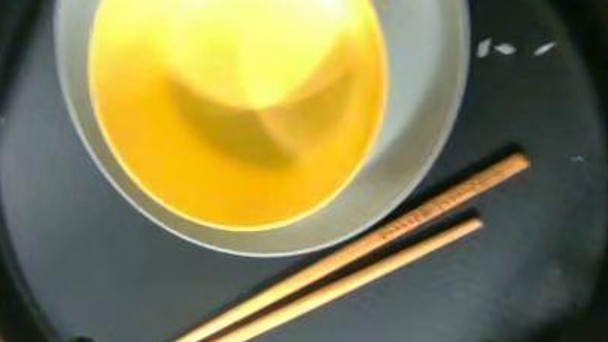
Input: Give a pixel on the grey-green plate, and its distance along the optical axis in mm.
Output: [430, 3], 202 mm
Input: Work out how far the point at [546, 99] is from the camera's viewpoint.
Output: 217 mm
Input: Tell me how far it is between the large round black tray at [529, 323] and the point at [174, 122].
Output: 198 mm
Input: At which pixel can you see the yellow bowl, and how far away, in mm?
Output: [240, 72], 234 mm
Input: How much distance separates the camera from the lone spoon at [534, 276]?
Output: not in view
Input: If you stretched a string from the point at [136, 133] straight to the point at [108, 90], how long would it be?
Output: 22 mm
